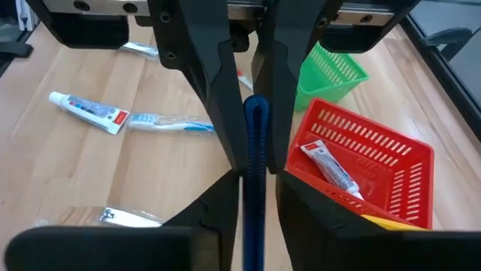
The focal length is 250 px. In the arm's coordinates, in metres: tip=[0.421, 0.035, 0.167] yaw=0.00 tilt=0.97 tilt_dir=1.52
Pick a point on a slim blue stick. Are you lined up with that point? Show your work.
Slim blue stick: at (255, 151)
Going straight down, the gripper lands at: (262, 178)
Gap right in the picture ~ -0.005 m
Gap up in the picture ~ 0.002 m
Picture right, in the arm's axes = (cos(yaw), sin(yaw)) = (cos(0.00), sin(0.00)) = (1.000, 0.000)
Picture up, in the arm's axes = (-sin(yaw), cos(yaw)) = (0.000, 1.000)
Move = gap right * picture right + gap up * picture up = -0.005 * (1.000, 0.000) + 0.002 * (0.000, 1.000) = (-0.005, 0.002) m
New position = tip + move = (0.421, 0.035) + (-0.005, 0.002) = (0.416, 0.037) m
Length of the move = sqrt((-0.005)**2 + 0.002**2) = 0.005 m
Lined up (within 0.02 m)? 0.005 < 0.02, so yes
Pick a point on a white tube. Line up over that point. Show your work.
White tube: at (330, 167)
Going straight down, the gripper lands at: (262, 178)
Gap right in the picture ~ 0.114 m
Gap up in the picture ~ 0.093 m
Picture right, in the arm's axes = (cos(yaw), sin(yaw)) = (cos(0.00), sin(0.00)) = (1.000, 0.000)
Picture up, in the arm's axes = (-sin(yaw), cos(yaw)) = (0.000, 1.000)
Move = gap right * picture right + gap up * picture up = 0.114 * (1.000, 0.000) + 0.093 * (0.000, 1.000) = (0.114, 0.093) m
New position = tip + move = (0.421, 0.035) + (0.114, 0.093) = (0.535, 0.128) m
Length of the move = sqrt(0.114**2 + 0.093**2) = 0.147 m
Lined up before moving (within 0.02 m)? 0.147 >= 0.02, so no
